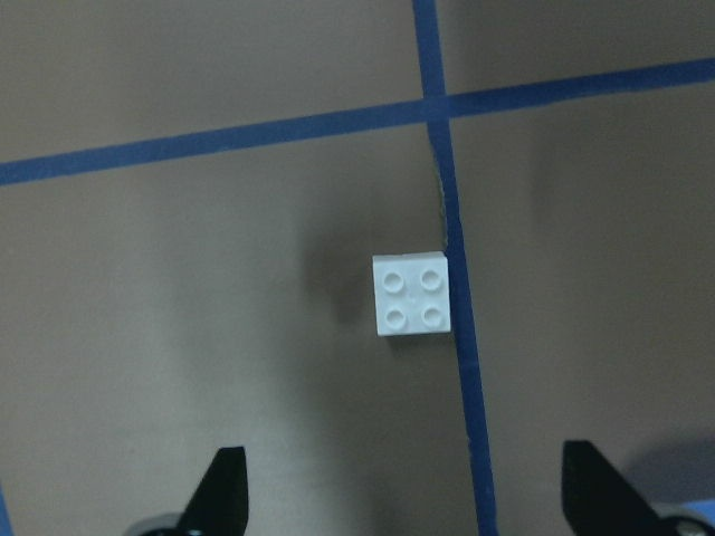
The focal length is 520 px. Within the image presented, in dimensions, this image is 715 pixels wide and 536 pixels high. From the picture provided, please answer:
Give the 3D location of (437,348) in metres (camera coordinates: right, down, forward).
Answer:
(0.037, 0.038, 0.248)

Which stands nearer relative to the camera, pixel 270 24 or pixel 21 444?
pixel 270 24

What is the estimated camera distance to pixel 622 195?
23.5 cm

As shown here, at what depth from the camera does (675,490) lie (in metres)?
0.255

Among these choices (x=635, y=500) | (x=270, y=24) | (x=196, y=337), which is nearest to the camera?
(x=635, y=500)

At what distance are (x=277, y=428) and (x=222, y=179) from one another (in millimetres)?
122

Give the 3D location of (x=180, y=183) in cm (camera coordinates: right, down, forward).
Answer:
(-8.2, -3.9, 23.6)

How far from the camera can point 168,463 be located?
0.257 m

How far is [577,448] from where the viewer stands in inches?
5.40

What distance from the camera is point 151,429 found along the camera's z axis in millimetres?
254

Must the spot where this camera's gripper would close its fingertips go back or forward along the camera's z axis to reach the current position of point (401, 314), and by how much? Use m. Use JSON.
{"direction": "forward", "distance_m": 0.062}

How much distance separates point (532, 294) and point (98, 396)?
21.4cm

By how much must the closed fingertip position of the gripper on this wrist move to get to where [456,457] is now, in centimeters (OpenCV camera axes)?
(3.5, 3.5, 9.5)

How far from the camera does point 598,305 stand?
0.243 meters

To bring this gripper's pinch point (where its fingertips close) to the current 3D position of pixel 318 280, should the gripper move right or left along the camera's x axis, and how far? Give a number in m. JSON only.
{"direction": "left", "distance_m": 0.032}

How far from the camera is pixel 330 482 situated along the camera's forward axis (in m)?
0.258

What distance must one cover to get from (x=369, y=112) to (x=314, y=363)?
12.0 centimetres

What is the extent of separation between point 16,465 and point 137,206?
14.6 cm

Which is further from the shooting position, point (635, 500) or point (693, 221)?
point (693, 221)

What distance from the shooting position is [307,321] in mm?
246

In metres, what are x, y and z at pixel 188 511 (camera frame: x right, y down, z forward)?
(-0.037, 0.053, 0.112)

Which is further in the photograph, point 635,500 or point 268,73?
point 268,73

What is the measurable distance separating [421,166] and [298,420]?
0.442 ft

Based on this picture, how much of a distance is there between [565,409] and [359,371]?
10.2cm

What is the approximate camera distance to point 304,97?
0.755 ft

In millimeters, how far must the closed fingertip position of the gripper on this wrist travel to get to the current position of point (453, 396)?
96

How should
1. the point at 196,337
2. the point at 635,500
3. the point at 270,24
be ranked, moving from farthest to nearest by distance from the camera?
the point at 196,337 > the point at 270,24 > the point at 635,500
